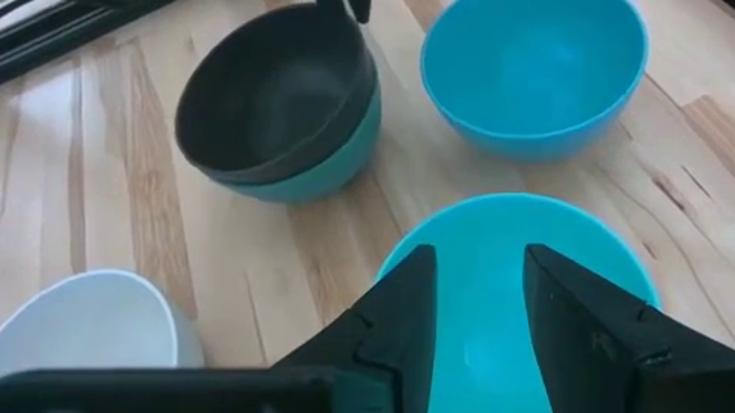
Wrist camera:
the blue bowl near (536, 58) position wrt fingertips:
right 7 centimetres, up 0 centimetres, forward 31 centimetres
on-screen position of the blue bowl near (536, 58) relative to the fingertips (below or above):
above
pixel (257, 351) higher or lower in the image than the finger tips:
lower
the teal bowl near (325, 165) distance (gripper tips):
24 centimetres
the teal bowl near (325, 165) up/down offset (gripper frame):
down 5 centimetres
